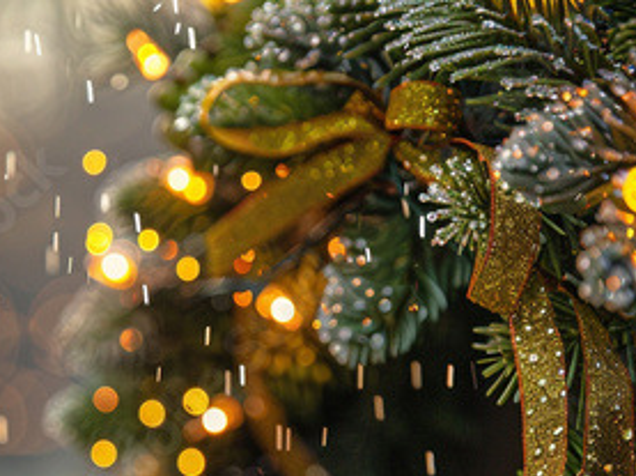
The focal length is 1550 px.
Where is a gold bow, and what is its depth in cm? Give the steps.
Location: (327, 166)
Endpoints: (205, 233), (453, 88)
Size in pixels = √((453 − 205)² + (233 − 88)²) = 287 px
Actual size ≈ 11.7 cm
Depth = focal length × actual size / size in pixels = 1550 × 11.7 / 287 = 63.2 cm
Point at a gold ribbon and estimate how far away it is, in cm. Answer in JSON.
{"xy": [536, 380], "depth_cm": 54.3}
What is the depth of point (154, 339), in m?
0.850
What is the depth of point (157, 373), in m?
0.855
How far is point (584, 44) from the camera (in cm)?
51.8
